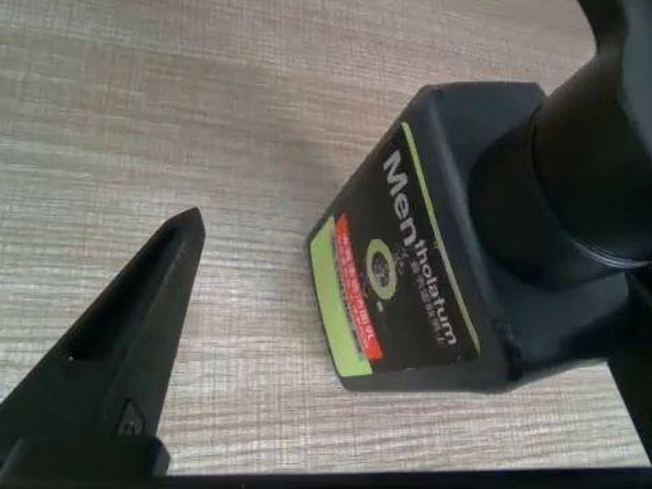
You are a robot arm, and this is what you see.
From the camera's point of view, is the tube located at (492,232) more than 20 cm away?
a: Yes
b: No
b: No
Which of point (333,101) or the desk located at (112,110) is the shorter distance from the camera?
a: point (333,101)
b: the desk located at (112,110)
b: the desk located at (112,110)
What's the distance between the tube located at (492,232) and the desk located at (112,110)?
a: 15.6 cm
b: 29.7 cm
a: 15.6 cm
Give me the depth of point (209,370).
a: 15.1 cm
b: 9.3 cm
a: 15.1 cm
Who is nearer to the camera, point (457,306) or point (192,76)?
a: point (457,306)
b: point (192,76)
a: point (457,306)
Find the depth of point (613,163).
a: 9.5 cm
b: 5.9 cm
b: 5.9 cm
